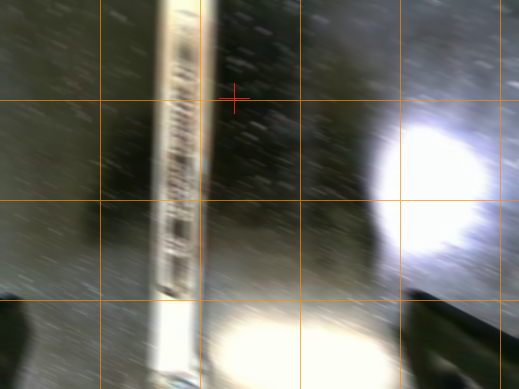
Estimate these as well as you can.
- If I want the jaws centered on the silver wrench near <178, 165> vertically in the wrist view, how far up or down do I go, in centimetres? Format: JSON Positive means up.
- {"up_cm": 3.0}
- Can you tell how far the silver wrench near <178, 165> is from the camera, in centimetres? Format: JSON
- {"answer_cm": 10.7}
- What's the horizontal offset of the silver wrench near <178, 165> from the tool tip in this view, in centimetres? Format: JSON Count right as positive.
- {"right_cm": -0.9}
